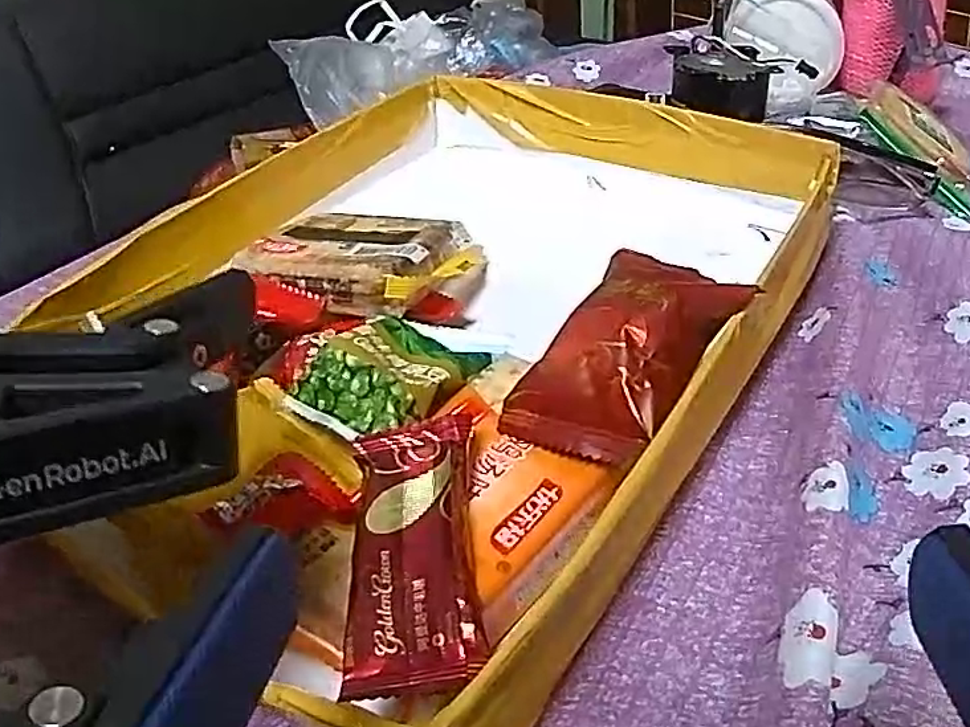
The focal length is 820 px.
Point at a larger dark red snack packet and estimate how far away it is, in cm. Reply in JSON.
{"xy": [626, 351], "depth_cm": 22.0}
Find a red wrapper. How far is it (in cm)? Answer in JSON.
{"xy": [412, 633], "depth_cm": 16.6}
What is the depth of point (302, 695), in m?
0.14
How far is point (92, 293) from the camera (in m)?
0.27
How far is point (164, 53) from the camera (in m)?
1.06
